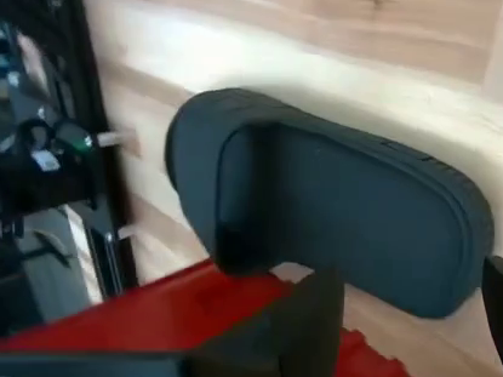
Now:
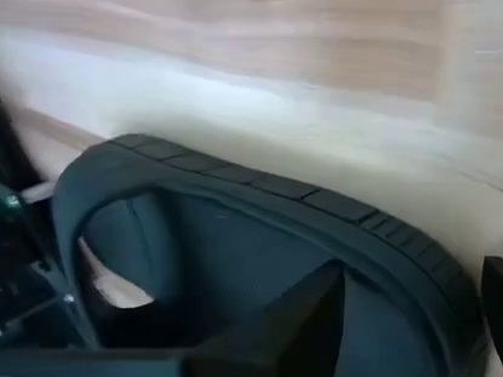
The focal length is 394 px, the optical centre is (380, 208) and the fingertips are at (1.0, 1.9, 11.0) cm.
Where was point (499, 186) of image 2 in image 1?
out of view
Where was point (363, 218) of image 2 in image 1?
[426, 159]
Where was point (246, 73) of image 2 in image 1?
[354, 55]
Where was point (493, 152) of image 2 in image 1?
out of view
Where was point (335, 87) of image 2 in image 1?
[417, 71]
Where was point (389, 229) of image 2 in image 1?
[443, 167]
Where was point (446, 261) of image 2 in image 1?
[475, 189]
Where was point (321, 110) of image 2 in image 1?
[406, 86]
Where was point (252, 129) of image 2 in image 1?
[345, 95]
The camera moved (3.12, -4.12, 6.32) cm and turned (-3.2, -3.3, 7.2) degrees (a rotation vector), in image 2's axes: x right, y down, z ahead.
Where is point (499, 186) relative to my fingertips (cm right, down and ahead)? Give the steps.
Same point in image 1: out of view, so can't triangulate
Estimated depth ≈ 9.8 cm
Right of the camera = (x - centre x) · depth / focal length = (499 - 380) · 9.8 / 394 = 3.0 cm
Down from the camera = (y - centre y) · depth / focal length = (186 - 208) · 9.8 / 394 = -0.5 cm
From the fingertips = (right, down, depth) - fingertips = (3.0, -0.5, 9.8) - (1.0, 1.9, 11.0) = (2.0, -2.4, -1.2) cm
Between the fingers? no
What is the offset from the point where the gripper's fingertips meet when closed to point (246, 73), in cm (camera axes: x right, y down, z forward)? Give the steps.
Same point in image 1: (354, 55)
Lens distortion: small
With the camera's turn undone = (354, 55) rotated by (3.2, 3.3, -7.2) degrees = (356, 33)
Parallax in x = 356 - 246 = 110 px
Pixels from centre = 356 - 380 = -24 px
Depth = (focal length · move right - pixels from centre · move ahead) / parallax = (394 · 3.12 - (-24) · 6.32) / 110 = (1229.28 - (-151.68)) / 110 = 1380.96 / 110 = 12.6 cm
Right of the camera = (x - centre x) · depth / focal length = (246 - 380) · 12.6 / 394 = -4.3 cm
Down from the camera = (y - centre y) · depth / focal length = (73 - 208) · 12.6 / 394 = -4.3 cm
From the fingertips = (right, down, depth) - fingertips = (-4.3, -4.3, 12.6) - (1.0, 1.9, 11.0) = (-5.3, -6.2, 1.6) cm
Between the fingers? no
